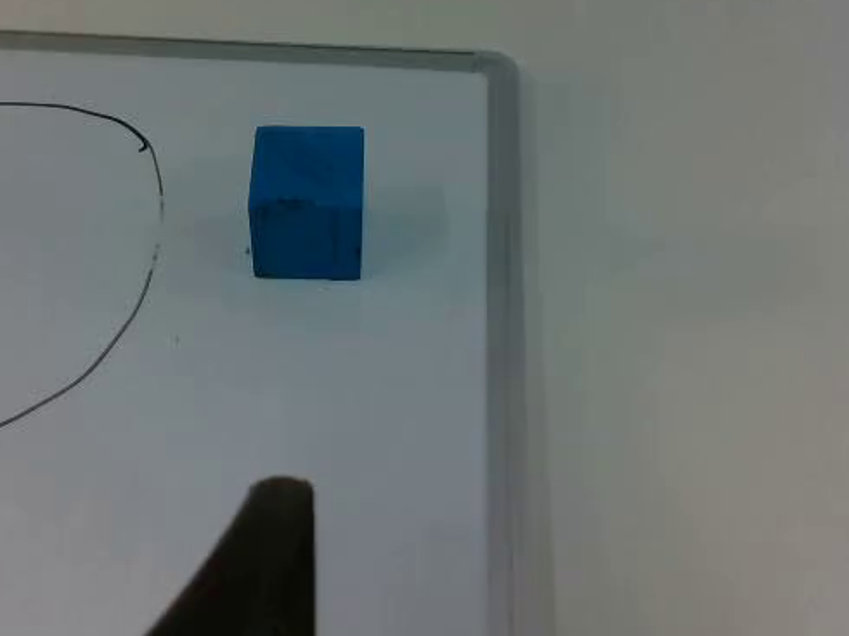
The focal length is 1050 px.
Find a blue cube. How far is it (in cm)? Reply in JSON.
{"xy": [311, 205], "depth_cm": 43.8}
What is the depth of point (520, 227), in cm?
49.9
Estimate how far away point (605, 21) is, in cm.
60.6
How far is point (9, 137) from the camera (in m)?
0.54
